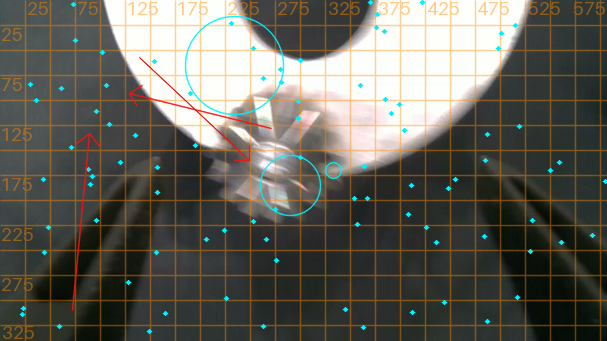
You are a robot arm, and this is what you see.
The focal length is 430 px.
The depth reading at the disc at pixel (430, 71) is 5.9 in.
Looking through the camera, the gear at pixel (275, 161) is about 5.0 in away.
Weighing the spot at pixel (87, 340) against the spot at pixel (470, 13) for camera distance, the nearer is the spot at pixel (87, 340).
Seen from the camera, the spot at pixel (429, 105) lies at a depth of 6.1 in.
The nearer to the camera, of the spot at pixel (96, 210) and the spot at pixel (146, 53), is the spot at pixel (96, 210).
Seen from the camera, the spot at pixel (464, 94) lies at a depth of 6.0 in.
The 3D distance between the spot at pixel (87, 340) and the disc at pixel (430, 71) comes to 5.1 in.
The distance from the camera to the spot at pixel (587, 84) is 6.2 in.
